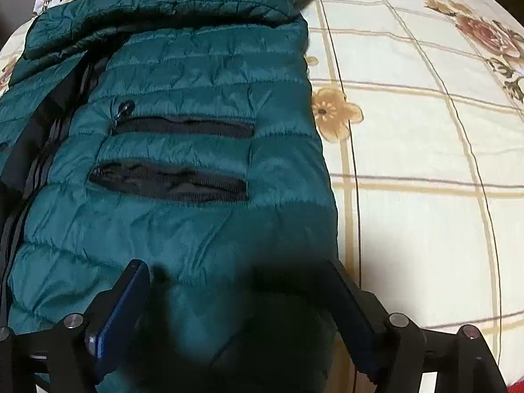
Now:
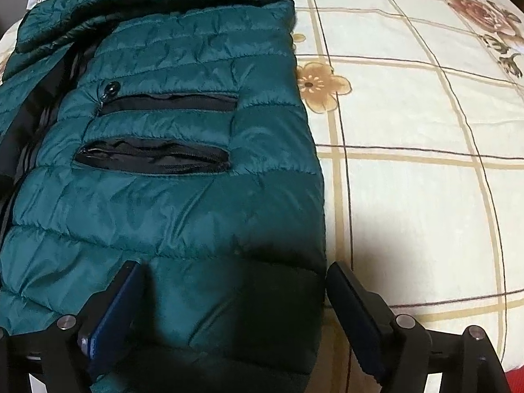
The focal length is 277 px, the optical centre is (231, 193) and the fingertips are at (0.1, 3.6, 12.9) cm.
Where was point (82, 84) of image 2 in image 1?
[93, 99]
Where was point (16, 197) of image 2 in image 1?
[28, 213]
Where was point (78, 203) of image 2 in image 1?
[94, 225]
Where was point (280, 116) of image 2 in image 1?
[296, 146]
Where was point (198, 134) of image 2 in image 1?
[216, 162]
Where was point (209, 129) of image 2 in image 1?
[227, 157]
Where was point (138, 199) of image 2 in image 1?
[158, 226]
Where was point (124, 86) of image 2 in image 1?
[139, 106]
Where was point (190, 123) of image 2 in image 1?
[208, 150]
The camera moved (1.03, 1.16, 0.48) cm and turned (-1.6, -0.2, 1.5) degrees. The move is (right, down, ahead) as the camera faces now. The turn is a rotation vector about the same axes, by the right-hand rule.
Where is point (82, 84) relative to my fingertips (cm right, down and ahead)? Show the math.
In image 1: (93, 99)
Lens distortion: too large to triangulate
Estimated depth ≈ 21.7 cm
Right of the camera ≈ -14.0 cm
Down from the camera ≈ -10.2 cm
From the fingertips = (right, down, depth) − fingertips = (-14.0, -10.2, 21.7) − (0.1, 3.6, 12.9) = (-14.1, -13.8, 8.8) cm
Between the fingers? no
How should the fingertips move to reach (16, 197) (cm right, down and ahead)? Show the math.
In image 1: (28, 213)
Lens distortion: too large to triangulate
Estimated depth ≈ 16.1 cm
Right of the camera ≈ -16.0 cm
Down from the camera ≈ 0.3 cm
From the fingertips = (right, down, depth) − fingertips = (-16.0, 0.3, 16.1) − (0.1, 3.6, 12.9) = (-16.1, -3.3, 3.2) cm
Between the fingers? no
